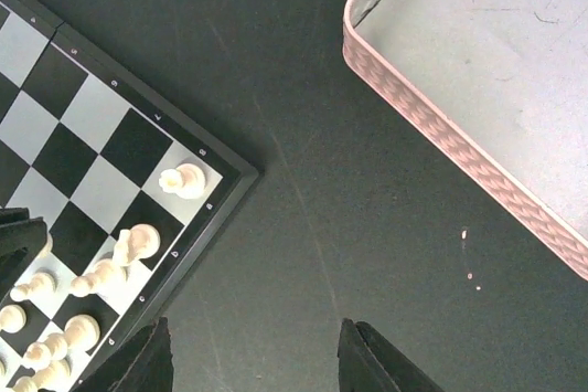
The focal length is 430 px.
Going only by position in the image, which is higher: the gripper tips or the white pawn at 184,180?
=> the white pawn at 184,180
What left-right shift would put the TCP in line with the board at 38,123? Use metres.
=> 0.123 m left
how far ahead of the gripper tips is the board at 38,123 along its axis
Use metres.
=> around 0.165 m
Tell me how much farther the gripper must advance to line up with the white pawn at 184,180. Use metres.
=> around 0.121 m
